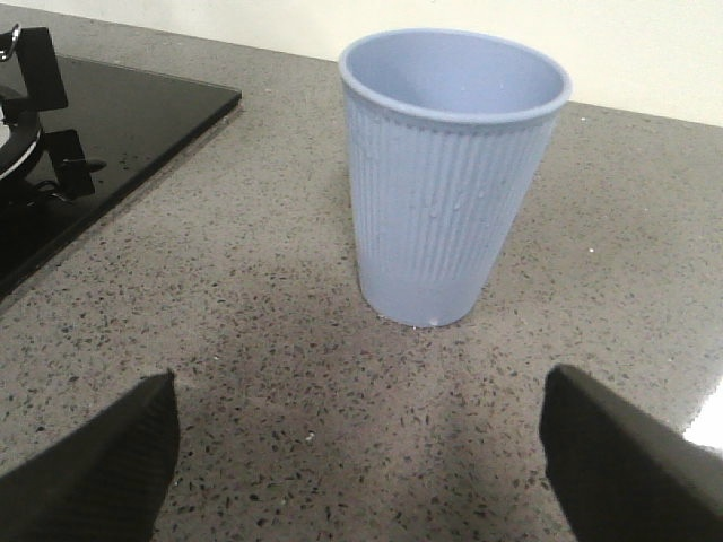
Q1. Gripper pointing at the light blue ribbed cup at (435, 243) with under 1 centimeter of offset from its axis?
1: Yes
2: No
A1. 2

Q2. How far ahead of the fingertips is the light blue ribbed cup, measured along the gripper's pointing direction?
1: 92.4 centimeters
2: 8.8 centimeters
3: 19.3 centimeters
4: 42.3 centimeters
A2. 2

